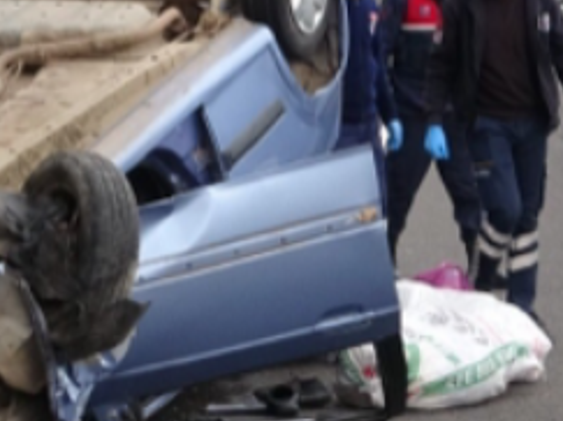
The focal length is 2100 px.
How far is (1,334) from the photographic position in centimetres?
610

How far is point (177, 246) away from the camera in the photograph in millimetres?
6490

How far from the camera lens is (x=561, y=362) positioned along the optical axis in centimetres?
868

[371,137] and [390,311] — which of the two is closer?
[390,311]

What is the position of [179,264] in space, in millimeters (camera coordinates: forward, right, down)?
(6481, -310, 166)

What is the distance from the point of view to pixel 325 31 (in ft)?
28.6

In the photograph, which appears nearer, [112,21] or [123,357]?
[123,357]

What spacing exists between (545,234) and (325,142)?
15.2ft

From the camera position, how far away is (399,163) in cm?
1032

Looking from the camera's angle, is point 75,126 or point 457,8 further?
point 457,8

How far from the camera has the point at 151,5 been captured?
8.24 meters

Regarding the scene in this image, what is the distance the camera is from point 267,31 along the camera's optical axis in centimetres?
796

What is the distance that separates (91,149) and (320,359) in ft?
4.03

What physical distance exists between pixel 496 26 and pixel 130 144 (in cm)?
262

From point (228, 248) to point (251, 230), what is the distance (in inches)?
4.3

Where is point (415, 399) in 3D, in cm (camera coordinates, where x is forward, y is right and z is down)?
(770, 49, 69)

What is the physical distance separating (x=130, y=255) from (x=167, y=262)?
36cm

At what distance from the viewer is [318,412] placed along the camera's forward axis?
746 cm

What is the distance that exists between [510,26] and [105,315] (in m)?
3.38

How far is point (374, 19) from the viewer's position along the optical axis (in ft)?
32.1

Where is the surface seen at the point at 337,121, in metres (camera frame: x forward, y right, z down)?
(8.85, 0.23, -0.38)
